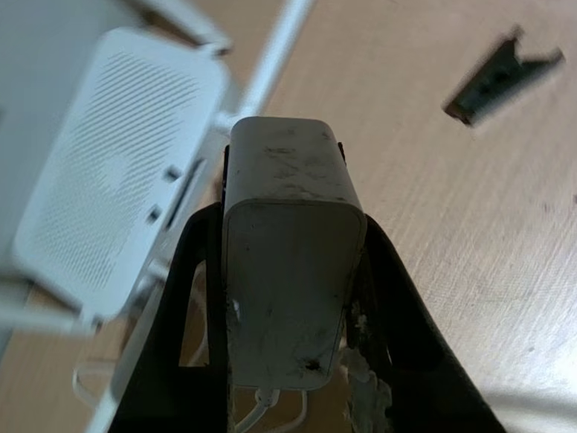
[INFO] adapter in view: yes
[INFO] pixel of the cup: not in view
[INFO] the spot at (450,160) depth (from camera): 31 centimetres
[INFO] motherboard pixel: can't see any motherboard
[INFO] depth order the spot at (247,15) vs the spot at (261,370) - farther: the spot at (247,15)
